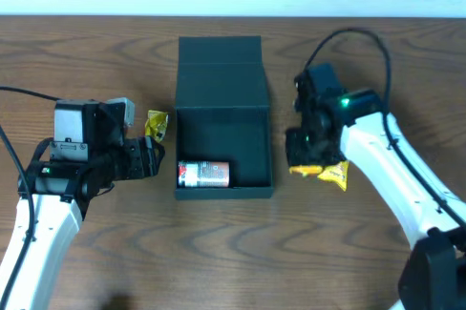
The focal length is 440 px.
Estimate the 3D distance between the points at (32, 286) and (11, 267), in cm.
3.2
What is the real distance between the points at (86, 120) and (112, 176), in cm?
10.6
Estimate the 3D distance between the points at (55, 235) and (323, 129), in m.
0.355
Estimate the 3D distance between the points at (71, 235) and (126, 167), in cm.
18.3
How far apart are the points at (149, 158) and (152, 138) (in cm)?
3.3
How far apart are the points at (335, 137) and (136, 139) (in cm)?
30.0
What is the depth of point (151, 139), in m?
0.696
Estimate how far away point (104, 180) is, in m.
0.646
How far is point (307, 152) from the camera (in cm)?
72.5
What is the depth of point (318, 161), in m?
0.741
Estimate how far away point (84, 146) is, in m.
0.573
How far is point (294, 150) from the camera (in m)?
0.743
